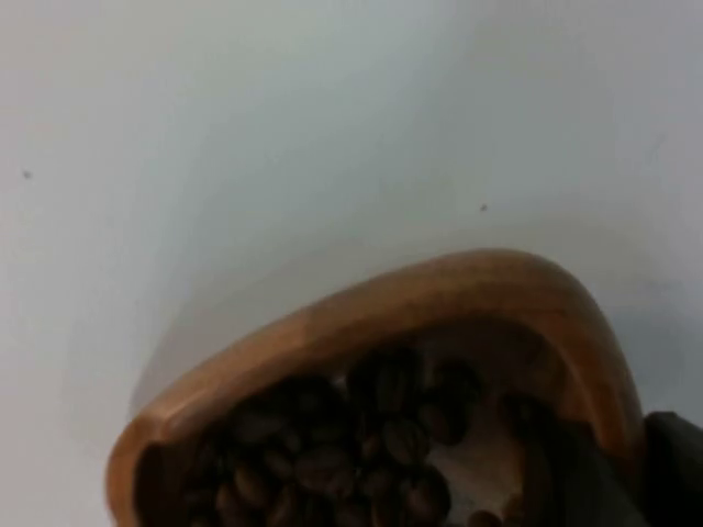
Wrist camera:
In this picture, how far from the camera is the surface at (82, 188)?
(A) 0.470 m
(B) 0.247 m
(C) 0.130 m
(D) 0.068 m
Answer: C
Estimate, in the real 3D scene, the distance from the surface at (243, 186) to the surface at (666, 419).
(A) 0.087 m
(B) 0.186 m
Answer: A
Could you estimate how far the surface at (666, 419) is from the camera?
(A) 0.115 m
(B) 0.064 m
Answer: A
